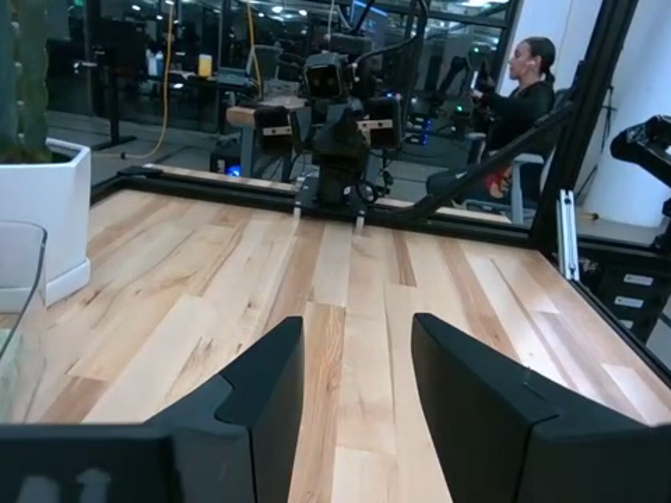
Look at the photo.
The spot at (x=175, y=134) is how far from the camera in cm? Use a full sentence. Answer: In camera coordinates, the spot at (x=175, y=134) has a depth of 442.7 centimeters.
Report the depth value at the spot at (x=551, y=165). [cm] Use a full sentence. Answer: Measured from the camera, the spot at (x=551, y=165) is 74.2 centimeters away.
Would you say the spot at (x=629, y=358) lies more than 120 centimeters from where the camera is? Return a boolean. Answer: False
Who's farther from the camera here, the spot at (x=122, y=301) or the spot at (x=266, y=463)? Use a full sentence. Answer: Measured from the camera, the farther of the spot at (x=122, y=301) and the spot at (x=266, y=463) is the spot at (x=122, y=301).
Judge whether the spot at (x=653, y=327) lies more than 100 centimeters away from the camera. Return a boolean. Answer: False
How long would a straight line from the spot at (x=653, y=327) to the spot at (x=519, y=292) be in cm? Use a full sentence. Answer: Taking depth into account, the spot at (x=653, y=327) and the spot at (x=519, y=292) are 38.9 centimeters apart.
